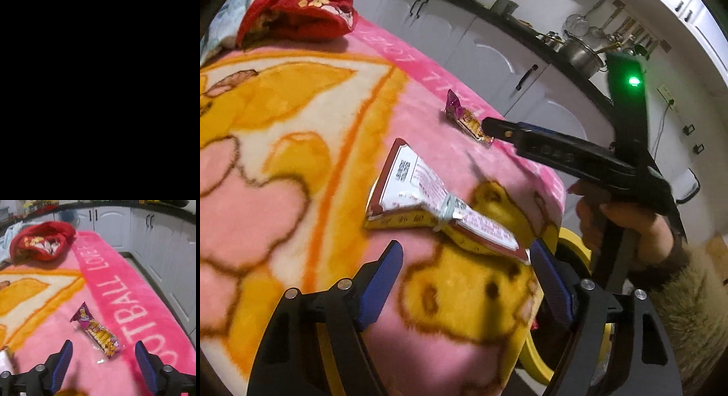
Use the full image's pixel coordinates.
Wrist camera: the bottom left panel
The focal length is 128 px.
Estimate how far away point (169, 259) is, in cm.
74.9
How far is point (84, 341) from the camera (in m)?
0.165
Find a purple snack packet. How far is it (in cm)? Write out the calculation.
Location: (99, 333)
Endpoints: (76, 311), (117, 352)
Size in pixels = √((117 - 76)² + (352 - 311)²) = 58 px
Actual size ≈ 7.2 cm
Depth = focal length · actual size / size in pixels = 128 · 7.2 / 58 = 15.9 cm
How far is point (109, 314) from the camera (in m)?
0.195
